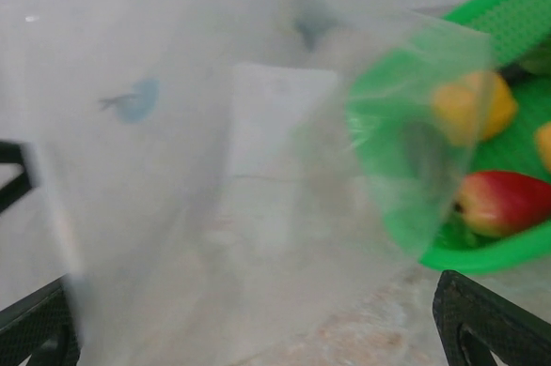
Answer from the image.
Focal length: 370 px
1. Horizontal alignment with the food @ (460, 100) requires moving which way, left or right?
right
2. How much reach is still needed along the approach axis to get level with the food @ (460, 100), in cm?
28.4
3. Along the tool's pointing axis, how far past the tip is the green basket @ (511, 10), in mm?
333
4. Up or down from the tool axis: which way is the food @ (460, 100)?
down
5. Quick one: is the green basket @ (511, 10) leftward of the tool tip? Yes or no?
no
